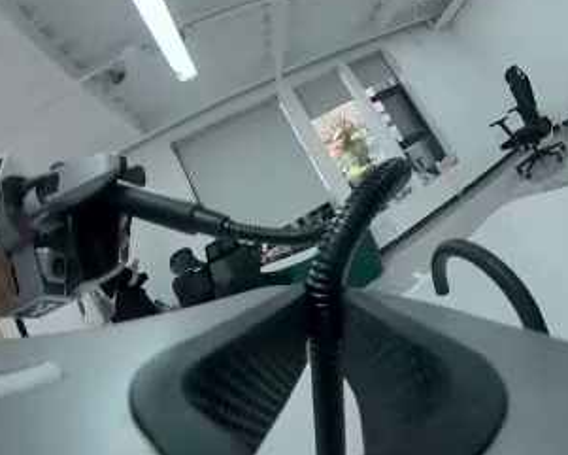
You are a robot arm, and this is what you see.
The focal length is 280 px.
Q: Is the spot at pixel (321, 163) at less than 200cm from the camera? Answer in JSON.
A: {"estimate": false}
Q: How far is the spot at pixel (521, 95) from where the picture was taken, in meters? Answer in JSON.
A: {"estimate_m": 2.124}
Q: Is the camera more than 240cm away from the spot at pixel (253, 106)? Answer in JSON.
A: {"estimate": true}
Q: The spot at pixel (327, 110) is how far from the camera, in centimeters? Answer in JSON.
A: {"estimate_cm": 372.8}
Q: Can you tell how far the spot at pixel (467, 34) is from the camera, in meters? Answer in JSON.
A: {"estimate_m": 3.294}
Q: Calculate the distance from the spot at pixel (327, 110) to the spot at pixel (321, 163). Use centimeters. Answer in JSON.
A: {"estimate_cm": 80.2}
